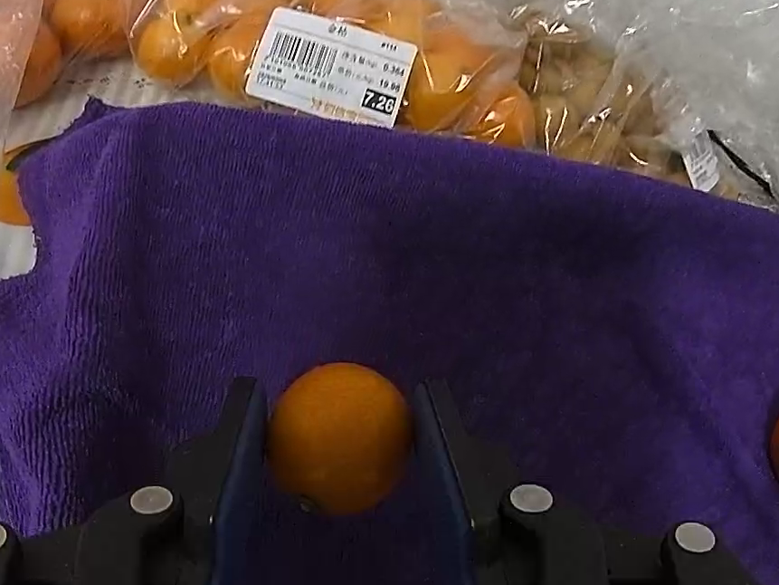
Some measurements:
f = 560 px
What's the grasp width for the largest orange at [339, 431], in cm? Return JSON.
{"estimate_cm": 3.0}

How far would I have to move to get from the largest orange at [339, 431] to the purple cloth at [621, 329] in a straight line, in cm? Return JSON.
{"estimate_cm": 12.9}

